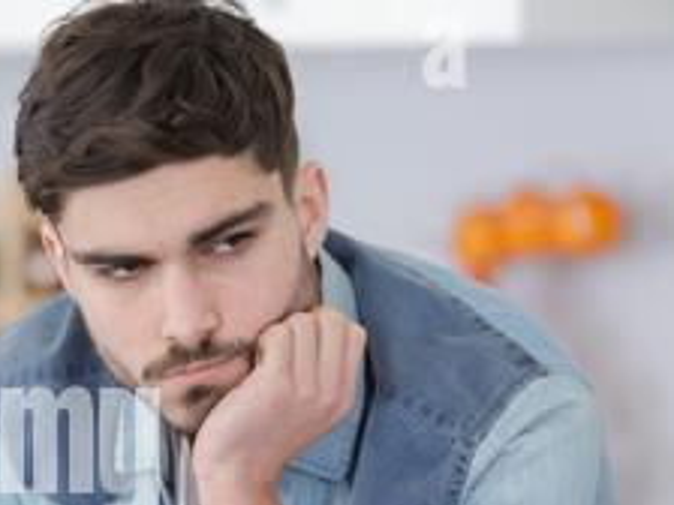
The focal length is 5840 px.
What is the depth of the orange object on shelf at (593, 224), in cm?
513.7
